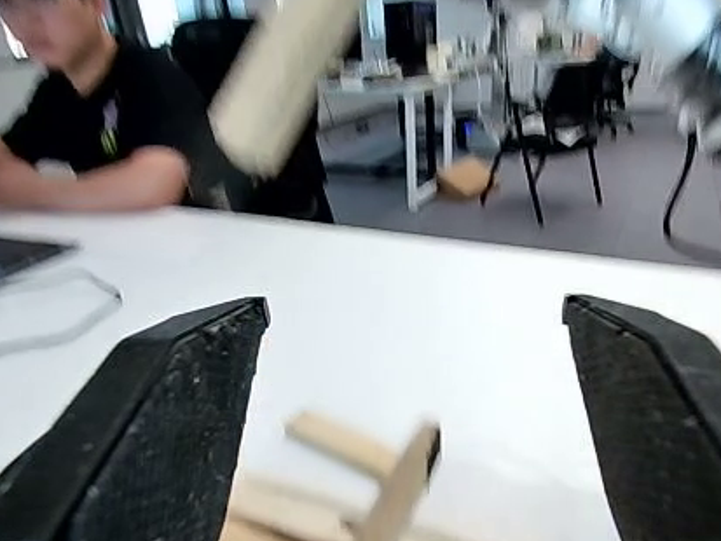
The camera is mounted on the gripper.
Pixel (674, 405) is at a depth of six centimetres.
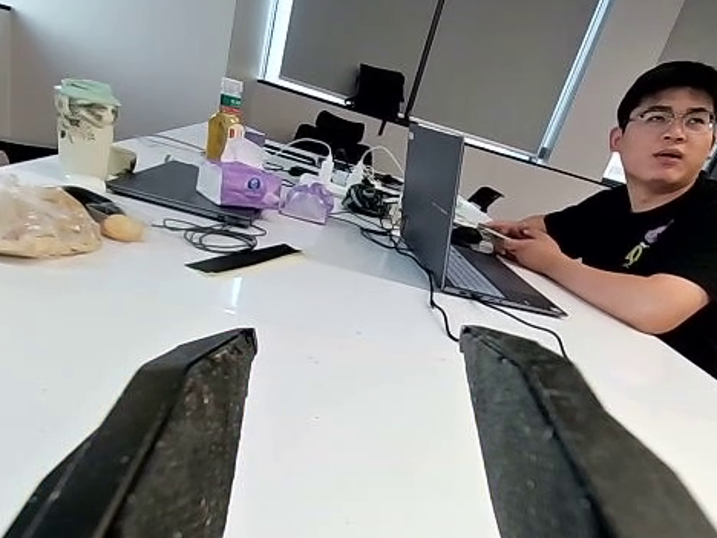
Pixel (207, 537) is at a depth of seven centimetres.
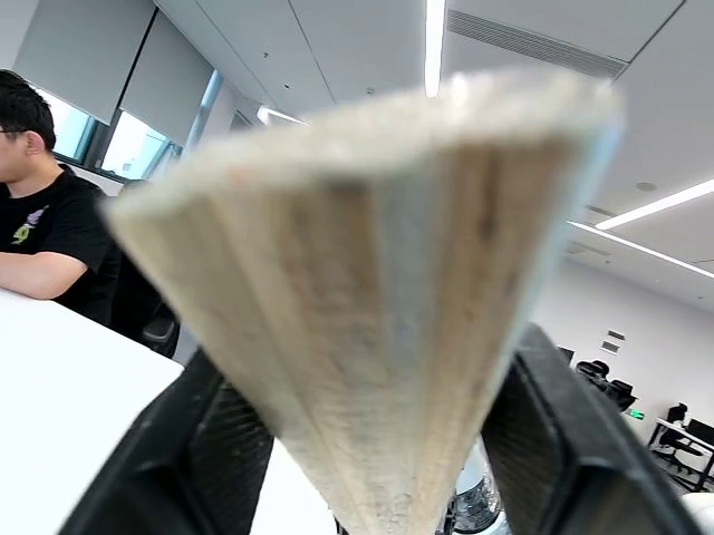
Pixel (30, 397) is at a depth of fifty-one centimetres.
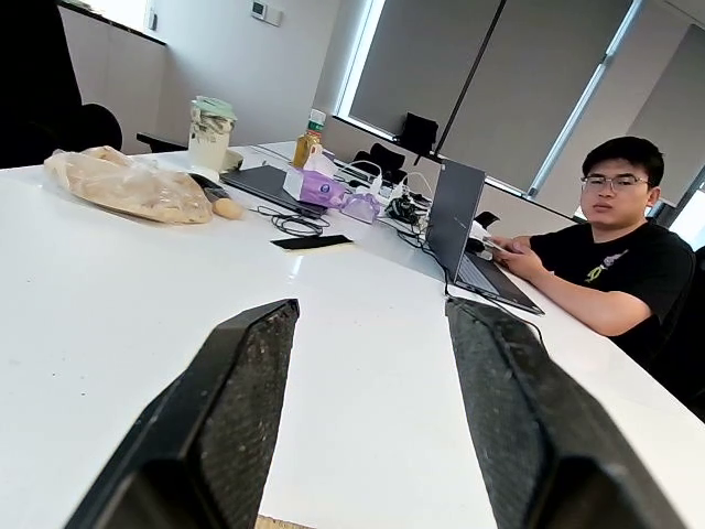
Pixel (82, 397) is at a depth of twenty-two centimetres.
